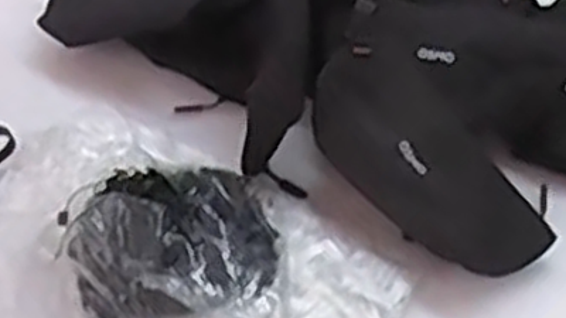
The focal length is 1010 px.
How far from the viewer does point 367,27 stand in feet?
2.393

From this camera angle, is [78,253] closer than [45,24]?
Yes

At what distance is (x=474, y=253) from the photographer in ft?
2.287

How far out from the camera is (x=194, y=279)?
0.658 metres

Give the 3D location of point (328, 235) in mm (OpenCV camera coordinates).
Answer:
(33, 54, 715)

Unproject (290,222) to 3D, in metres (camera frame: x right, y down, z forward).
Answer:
(0.006, 0.045, 0.721)

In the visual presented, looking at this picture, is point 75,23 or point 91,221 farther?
point 75,23

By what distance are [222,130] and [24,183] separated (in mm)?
173

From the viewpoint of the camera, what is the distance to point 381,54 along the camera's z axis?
0.728m

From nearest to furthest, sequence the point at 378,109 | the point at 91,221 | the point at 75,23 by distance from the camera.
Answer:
the point at 91,221, the point at 378,109, the point at 75,23

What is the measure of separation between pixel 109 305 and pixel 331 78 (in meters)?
0.222

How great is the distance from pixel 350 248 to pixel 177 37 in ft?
0.787

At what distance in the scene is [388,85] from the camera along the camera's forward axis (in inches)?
28.54

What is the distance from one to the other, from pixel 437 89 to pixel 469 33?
5.3cm

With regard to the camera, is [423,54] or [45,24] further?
[45,24]

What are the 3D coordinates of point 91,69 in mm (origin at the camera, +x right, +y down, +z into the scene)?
(-173, -80, 900)

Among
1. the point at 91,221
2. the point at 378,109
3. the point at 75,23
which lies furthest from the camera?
the point at 75,23

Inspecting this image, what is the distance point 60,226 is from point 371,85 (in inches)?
9.44

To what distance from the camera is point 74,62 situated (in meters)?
0.901

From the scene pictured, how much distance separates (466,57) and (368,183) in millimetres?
125

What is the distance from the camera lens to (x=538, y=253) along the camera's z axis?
0.689 m

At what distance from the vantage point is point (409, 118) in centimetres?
72.1

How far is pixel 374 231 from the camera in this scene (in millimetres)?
722
